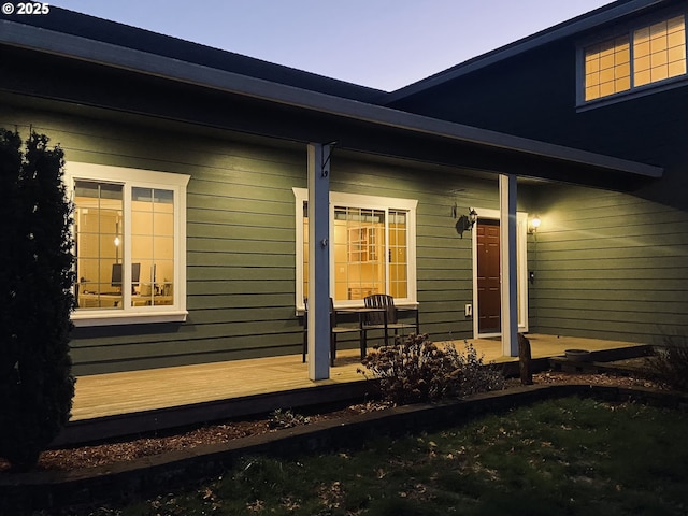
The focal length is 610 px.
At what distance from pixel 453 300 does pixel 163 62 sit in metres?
5.57

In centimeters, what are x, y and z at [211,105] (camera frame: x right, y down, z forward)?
(-104, -119, 479)

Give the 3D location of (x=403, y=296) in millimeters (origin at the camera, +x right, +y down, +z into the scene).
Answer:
(795, 509, 8156)

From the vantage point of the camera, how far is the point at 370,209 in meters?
7.81

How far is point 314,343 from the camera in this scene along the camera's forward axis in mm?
5293

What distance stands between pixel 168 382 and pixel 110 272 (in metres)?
1.32

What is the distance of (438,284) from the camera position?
847 centimetres

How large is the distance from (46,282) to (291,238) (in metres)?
3.85

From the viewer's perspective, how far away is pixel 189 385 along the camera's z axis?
16.7 feet

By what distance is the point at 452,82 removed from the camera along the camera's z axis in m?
11.1

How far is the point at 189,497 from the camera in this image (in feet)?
11.2

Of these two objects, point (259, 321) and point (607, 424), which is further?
point (259, 321)

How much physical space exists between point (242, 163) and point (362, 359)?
8.27 ft

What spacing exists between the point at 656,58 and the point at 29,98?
7703 millimetres

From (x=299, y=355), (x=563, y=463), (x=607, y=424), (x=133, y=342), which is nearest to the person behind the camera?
(x=563, y=463)

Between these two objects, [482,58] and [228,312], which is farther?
[482,58]

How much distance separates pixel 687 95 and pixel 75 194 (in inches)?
293

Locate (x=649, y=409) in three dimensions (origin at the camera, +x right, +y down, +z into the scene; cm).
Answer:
(271, 134, 542)

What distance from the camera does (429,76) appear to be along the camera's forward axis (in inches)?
442

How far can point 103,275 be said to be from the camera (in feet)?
19.1

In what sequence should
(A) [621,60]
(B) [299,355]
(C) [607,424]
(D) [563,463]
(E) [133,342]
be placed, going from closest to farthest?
(D) [563,463], (C) [607,424], (E) [133,342], (B) [299,355], (A) [621,60]

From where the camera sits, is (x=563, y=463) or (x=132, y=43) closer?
(x=563, y=463)

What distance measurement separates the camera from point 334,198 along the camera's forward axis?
7.41 meters
